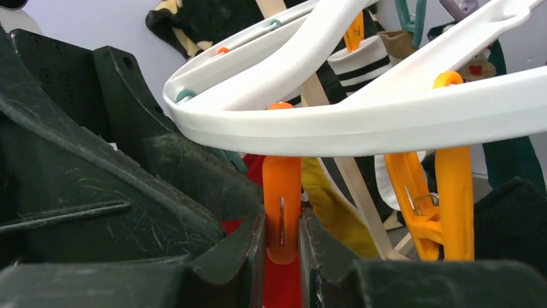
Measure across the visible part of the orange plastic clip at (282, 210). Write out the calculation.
Physical span: about 1.5 cm
Edge pixels: (265, 210), (300, 210)
Span in pixels = 300 - 265 = 35 px
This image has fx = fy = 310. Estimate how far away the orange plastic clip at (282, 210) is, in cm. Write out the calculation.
Depth = focal length * physical span / span in pixels = 310 * 1.5 / 35 = 13.3 cm
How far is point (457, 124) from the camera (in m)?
0.08
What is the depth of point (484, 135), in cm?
8.0
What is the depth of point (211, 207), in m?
0.15
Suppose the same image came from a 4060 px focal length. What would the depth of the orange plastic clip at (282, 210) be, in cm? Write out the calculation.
Depth = focal length * physical span / span in pixels = 4060 * 1.5 / 35 = 174.0 cm
